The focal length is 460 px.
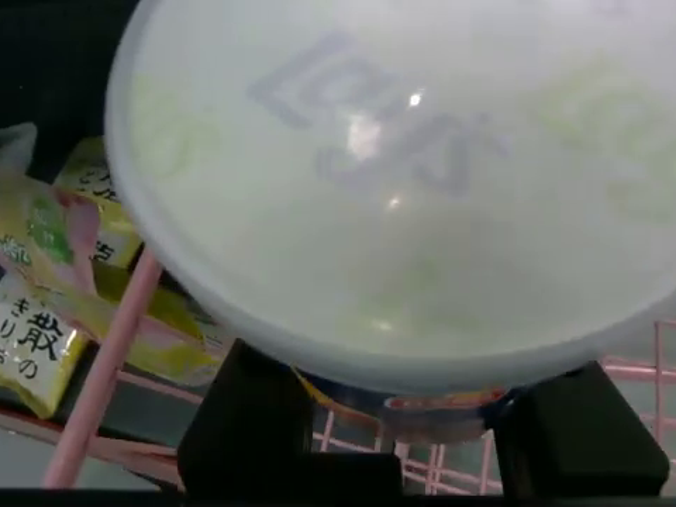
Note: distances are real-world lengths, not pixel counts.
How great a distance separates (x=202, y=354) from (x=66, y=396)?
0.591 feet

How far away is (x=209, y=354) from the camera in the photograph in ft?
1.059

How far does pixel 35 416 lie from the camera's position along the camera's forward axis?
416 millimetres

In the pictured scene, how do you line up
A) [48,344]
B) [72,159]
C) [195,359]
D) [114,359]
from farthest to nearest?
[72,159] > [48,344] > [195,359] > [114,359]

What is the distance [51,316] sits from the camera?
0.420m

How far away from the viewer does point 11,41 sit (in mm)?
451

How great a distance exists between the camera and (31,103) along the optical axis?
52.1 centimetres

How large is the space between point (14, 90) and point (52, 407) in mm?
337

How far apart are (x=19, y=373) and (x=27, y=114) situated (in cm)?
30.0

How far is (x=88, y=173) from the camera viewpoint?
49.8 cm

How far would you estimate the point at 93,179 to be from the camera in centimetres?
49.0

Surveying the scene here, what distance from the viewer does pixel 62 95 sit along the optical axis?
495 millimetres

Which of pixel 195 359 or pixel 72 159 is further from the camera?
pixel 72 159

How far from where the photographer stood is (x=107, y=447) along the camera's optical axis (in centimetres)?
39.1

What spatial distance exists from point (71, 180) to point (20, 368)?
19.4 centimetres

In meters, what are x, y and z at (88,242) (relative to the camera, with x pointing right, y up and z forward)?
(-0.113, 0.005, 0.217)

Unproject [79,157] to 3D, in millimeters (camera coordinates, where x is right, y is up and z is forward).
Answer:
(-279, 104, 516)

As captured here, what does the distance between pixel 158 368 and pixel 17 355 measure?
0.172 metres

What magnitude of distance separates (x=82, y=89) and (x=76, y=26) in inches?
3.00

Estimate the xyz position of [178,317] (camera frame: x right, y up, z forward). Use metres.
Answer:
(-0.112, -0.046, 0.334)

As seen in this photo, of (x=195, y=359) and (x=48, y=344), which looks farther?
(x=48, y=344)

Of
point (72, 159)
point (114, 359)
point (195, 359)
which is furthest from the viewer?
point (72, 159)
